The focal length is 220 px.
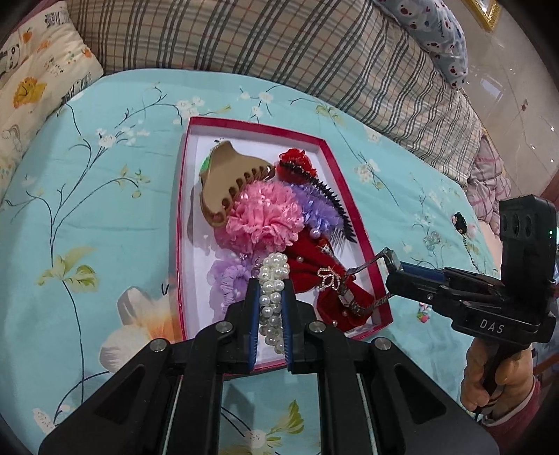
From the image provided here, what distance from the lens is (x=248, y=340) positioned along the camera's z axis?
0.074 m

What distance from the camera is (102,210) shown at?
0.170 m

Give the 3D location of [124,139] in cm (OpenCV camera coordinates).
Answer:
(-18.4, -11.4, 21.1)

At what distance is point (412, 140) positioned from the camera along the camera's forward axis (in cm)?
50.5

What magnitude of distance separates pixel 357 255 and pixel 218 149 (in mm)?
203

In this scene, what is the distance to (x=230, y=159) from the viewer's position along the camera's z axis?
204 millimetres

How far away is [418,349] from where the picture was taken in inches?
8.32

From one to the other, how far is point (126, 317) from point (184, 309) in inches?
2.01

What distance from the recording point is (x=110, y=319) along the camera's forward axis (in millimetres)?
127

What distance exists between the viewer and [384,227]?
32.2 cm

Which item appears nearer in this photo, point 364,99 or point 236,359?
point 236,359

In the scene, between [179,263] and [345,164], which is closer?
[179,263]

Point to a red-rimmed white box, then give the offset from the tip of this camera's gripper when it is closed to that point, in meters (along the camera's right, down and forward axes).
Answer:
(258,128), offset (-0.015, -0.177, 0.153)

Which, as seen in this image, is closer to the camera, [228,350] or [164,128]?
[228,350]

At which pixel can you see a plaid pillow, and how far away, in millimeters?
(279, 45), 290 millimeters

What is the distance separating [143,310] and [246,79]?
0.389 meters

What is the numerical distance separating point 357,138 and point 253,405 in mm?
462

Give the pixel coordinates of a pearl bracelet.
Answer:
(273, 280)

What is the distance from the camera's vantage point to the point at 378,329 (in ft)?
0.618

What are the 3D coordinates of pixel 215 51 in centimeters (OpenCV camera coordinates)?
(-9.9, -32.2, 28.4)
